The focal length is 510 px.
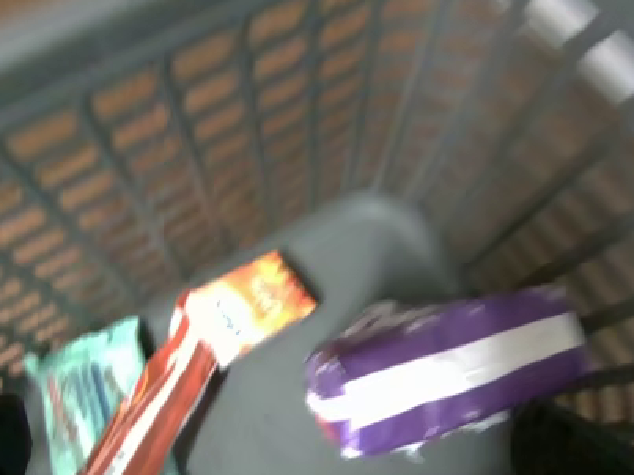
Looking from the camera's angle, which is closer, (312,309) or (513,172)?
(513,172)

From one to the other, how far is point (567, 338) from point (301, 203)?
0.188 metres

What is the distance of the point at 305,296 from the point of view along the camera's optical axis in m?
0.362

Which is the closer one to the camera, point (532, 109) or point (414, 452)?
point (532, 109)

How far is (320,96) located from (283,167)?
0.180 ft

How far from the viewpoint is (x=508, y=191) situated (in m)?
0.306

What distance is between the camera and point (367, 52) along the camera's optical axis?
0.888ft

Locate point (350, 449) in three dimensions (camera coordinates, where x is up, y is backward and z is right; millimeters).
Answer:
(-100, -243, 15)

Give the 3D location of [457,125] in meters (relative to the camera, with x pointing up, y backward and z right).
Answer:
(0.066, -0.311, 0.081)

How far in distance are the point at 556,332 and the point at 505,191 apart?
0.087 metres

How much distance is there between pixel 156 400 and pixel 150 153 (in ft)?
0.550

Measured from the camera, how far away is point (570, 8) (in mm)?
223

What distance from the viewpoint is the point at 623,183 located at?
0.242 meters

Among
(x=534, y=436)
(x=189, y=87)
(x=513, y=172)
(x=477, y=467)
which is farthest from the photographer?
(x=477, y=467)

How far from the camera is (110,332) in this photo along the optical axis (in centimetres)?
34.9

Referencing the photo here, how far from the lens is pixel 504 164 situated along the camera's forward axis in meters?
0.299

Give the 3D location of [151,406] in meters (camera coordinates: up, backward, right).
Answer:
(-0.107, -0.314, -0.105)

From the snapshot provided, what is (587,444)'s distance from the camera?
0.258ft

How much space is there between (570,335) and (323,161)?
0.174 meters

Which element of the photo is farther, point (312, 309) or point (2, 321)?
point (312, 309)

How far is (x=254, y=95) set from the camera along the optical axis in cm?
24.6

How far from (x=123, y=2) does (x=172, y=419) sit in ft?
0.797

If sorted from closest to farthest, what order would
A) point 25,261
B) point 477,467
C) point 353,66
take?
point 25,261, point 353,66, point 477,467
